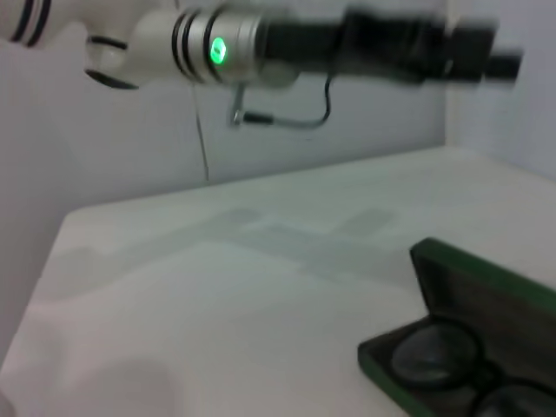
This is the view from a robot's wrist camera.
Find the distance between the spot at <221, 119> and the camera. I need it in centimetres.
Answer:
68.3cm.
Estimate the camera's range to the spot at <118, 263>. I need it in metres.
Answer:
0.508m.
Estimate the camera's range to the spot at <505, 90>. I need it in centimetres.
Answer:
63.8cm.
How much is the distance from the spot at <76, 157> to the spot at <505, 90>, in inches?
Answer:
20.8in.
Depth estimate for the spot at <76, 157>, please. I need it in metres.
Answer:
0.655m.
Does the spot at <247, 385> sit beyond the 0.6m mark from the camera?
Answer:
No.
